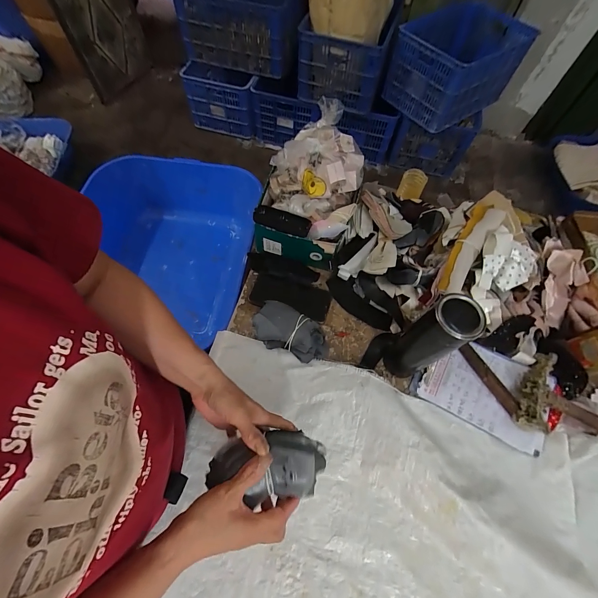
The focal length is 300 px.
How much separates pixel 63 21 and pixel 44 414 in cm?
235.1

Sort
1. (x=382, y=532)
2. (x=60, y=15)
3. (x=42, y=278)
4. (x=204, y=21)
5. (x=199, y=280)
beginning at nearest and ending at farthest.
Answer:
(x=42, y=278)
(x=382, y=532)
(x=199, y=280)
(x=204, y=21)
(x=60, y=15)

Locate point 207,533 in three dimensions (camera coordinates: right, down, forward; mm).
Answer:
(-86, 221, 279)

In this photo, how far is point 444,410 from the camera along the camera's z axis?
0.53m

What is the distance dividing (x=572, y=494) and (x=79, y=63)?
2.79m

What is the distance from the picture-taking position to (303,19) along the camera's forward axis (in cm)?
134.2

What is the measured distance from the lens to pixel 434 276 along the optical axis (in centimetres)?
57.7

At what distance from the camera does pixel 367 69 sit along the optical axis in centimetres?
139.5

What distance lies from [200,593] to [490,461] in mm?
483

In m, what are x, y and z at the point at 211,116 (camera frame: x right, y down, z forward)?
(-0.526, -1.093, 1.771)

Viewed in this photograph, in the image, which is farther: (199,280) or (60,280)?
(199,280)

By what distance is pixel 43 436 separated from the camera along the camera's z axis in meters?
0.17

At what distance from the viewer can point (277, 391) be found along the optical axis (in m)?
0.54

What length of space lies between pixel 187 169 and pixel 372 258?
65.9 cm

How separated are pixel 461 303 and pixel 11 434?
0.44 metres

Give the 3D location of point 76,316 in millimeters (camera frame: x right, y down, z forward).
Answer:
(-150, 12, 199)

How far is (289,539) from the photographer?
43.9 centimetres

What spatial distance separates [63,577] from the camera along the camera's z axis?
7.18 inches

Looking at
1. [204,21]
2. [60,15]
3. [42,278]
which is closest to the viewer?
[42,278]

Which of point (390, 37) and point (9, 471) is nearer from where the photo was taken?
point (9, 471)

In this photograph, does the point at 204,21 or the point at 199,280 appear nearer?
the point at 199,280

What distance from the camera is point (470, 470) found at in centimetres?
48.3

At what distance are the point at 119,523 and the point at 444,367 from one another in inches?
20.94
